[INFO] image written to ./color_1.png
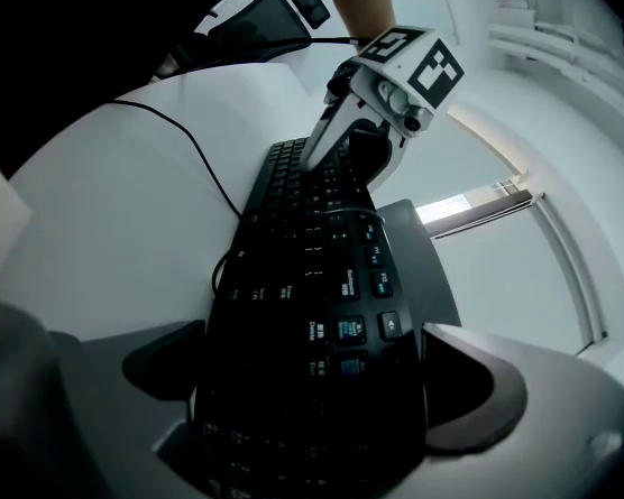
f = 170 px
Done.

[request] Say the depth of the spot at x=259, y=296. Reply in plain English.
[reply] Maybe 4.4 inches.
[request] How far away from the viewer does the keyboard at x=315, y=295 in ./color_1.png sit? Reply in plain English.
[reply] Maybe 4.2 inches.
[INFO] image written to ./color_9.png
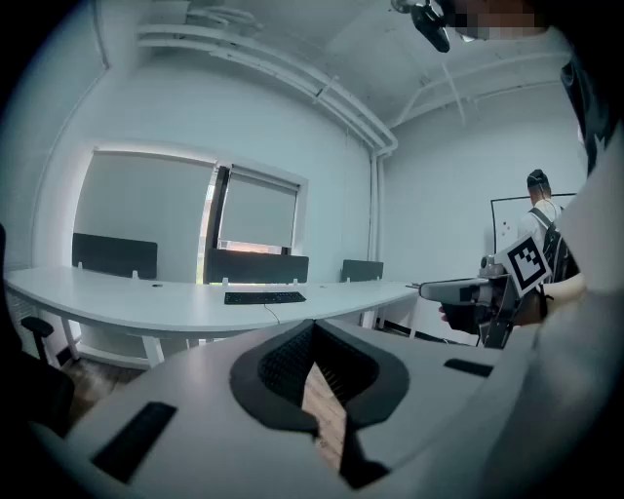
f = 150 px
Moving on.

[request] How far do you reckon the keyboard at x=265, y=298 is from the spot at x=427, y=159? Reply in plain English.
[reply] Roughly 101.7 inches.
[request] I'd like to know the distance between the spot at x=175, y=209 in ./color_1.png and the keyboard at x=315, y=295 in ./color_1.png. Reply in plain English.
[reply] 4.5 inches
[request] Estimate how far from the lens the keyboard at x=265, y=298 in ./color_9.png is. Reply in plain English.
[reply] It's roughly 29.4 inches from the lens.
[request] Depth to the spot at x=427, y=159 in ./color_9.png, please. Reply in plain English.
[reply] It's roughly 62.2 inches from the lens.
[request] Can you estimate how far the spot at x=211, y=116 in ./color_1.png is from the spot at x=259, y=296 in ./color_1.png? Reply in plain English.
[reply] They're about 7.7 inches apart.
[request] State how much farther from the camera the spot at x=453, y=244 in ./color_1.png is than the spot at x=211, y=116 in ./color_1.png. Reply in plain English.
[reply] It's 18.4 inches deeper.
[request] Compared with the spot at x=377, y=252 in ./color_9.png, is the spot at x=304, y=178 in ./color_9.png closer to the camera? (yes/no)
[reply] yes
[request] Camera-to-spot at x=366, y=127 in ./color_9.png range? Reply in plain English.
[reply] I'd say 61.4 inches.
